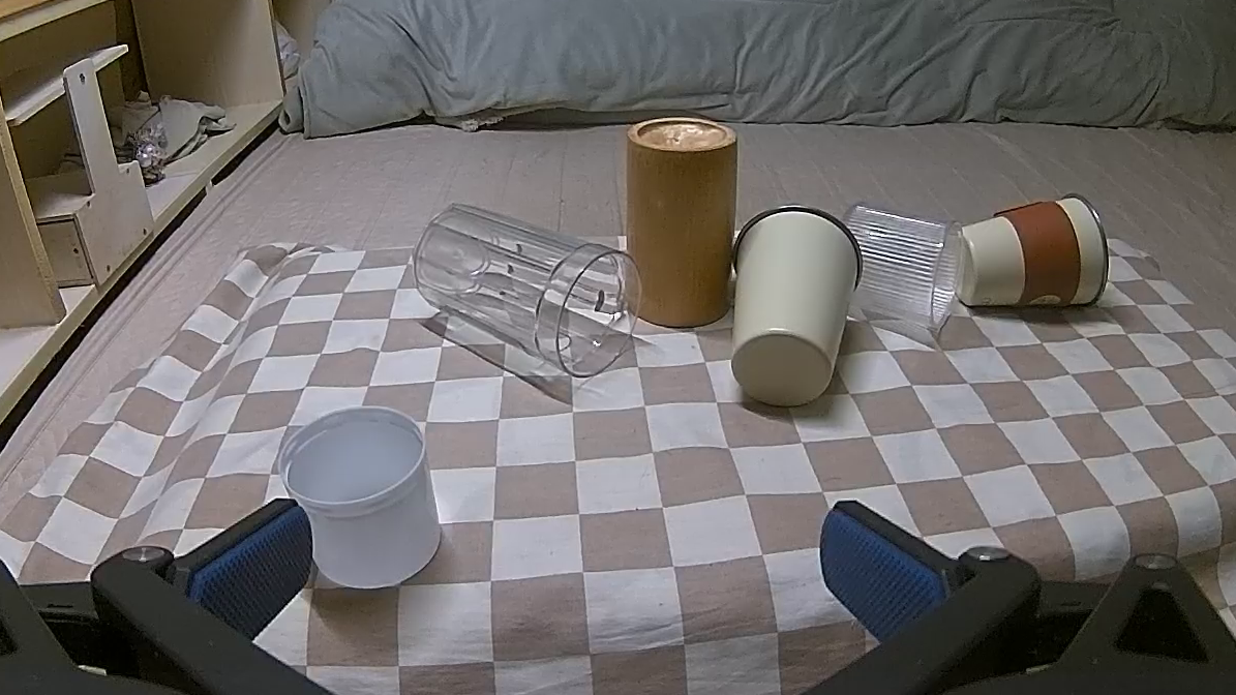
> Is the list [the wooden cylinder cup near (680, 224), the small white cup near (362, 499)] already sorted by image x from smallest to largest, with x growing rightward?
no
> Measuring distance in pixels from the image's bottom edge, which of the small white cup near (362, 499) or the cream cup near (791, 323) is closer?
the small white cup
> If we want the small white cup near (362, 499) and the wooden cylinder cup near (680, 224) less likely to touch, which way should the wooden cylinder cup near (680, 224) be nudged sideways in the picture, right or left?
right
